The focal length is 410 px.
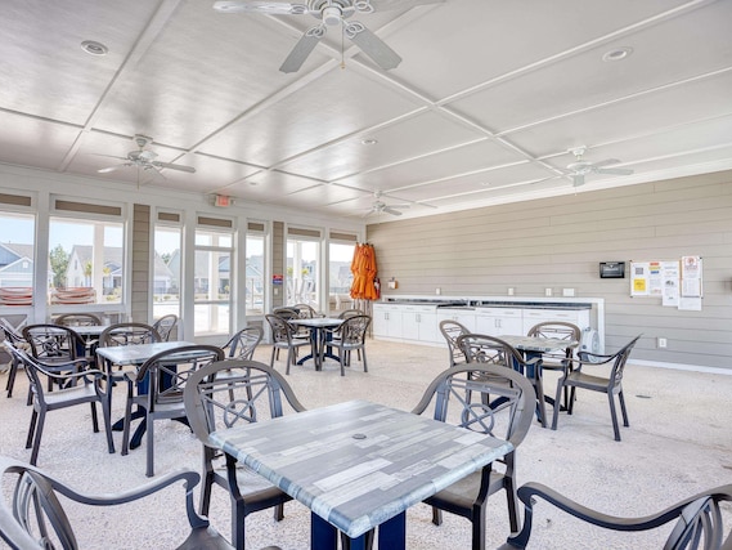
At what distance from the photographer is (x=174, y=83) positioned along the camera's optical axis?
3.69 m

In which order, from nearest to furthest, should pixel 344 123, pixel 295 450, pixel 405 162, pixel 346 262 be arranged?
pixel 295 450 < pixel 344 123 < pixel 405 162 < pixel 346 262

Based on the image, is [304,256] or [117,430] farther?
[304,256]

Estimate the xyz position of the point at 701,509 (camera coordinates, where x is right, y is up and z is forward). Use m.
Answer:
(0.84, -0.59, 1.08)

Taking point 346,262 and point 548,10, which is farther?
point 346,262

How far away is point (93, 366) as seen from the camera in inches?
183

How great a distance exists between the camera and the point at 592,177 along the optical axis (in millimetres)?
7049

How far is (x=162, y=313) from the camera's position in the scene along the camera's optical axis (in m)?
7.61

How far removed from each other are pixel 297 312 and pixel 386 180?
2907mm

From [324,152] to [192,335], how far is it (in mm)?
4630

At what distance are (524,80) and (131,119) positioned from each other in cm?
407

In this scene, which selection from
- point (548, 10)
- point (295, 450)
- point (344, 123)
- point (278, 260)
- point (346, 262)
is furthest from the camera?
point (346, 262)

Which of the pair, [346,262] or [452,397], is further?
[346,262]

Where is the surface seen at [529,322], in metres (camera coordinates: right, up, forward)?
(2.91, -0.85, 7.49)

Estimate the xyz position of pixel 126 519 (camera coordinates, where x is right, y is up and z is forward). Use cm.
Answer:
(-134, -137, 225)

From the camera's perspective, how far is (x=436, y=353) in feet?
26.3

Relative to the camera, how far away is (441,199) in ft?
28.1

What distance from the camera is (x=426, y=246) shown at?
9.85 m

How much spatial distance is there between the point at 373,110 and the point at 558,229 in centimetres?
502

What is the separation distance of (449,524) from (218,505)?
1345 millimetres

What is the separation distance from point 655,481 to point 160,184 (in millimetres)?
7806

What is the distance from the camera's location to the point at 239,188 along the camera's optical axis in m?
7.66

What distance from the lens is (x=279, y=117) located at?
14.7 ft
